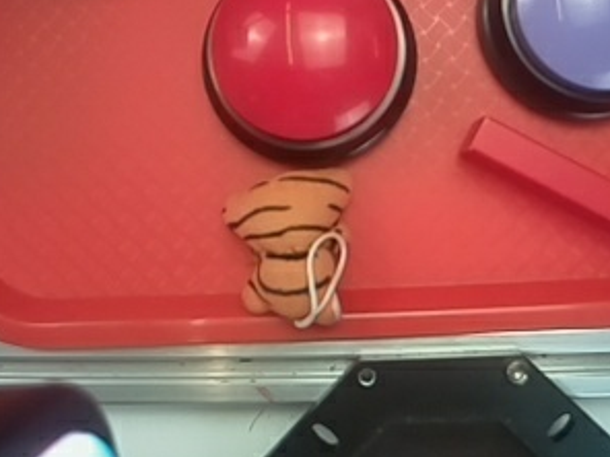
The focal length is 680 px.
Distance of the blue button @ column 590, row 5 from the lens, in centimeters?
24.4 centimeters
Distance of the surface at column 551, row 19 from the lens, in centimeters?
24.7 centimeters
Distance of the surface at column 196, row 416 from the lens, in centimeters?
30.5 centimeters
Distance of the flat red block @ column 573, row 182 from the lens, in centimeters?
25.4 centimeters
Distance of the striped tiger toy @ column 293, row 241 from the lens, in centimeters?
25.6 centimeters
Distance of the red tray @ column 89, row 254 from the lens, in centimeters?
30.3 centimeters
